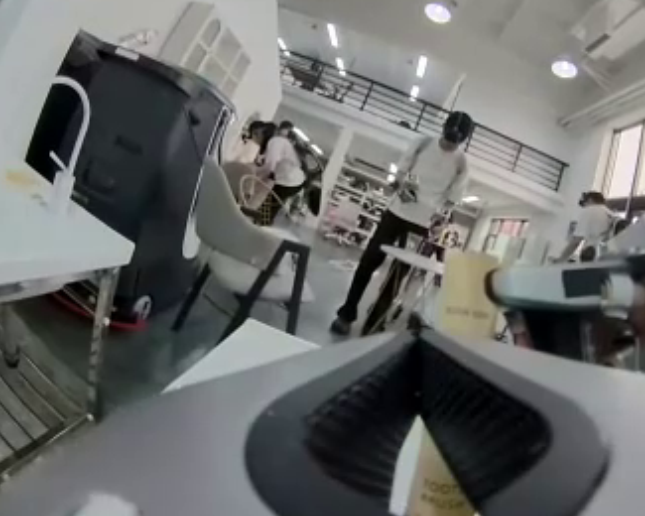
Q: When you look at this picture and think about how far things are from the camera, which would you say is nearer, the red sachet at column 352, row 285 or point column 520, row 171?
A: Not in frame.
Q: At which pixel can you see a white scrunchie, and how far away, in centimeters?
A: Not in frame.
